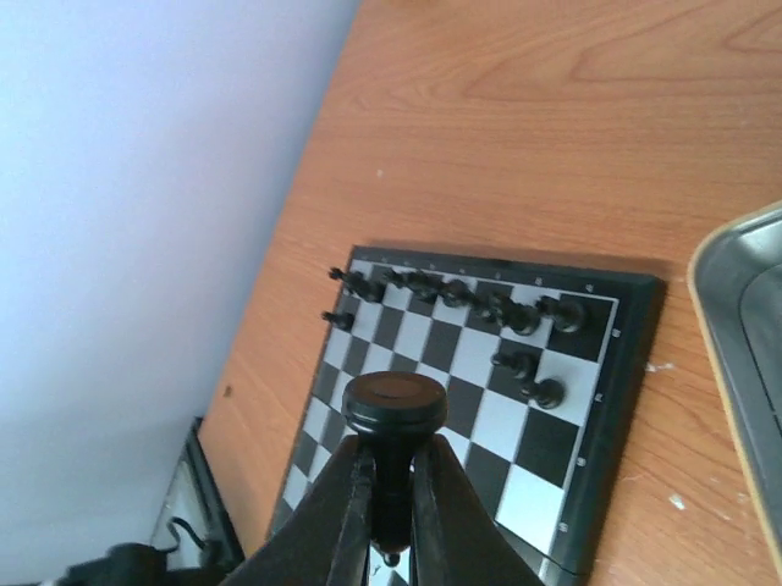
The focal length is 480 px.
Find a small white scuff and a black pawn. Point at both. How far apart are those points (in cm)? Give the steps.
Small white scuff: at (668, 365), depth ~ 22.0 cm
Black pawn: at (546, 393), depth ~ 24.2 cm
Offset in the image plane ~ 5.3 cm
Depth offset = 24.2 - 22.0 = 2.2 cm
Straight-line distance = sqrt(offset in the image plane**2 + depth offset**2) = sqrt(5.3**2 + 2.2**2) = 5.7 cm
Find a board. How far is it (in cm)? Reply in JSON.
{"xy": [539, 464], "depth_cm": 24.2}
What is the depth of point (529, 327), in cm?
26.3
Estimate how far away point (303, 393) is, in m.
0.48
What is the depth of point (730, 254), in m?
0.17
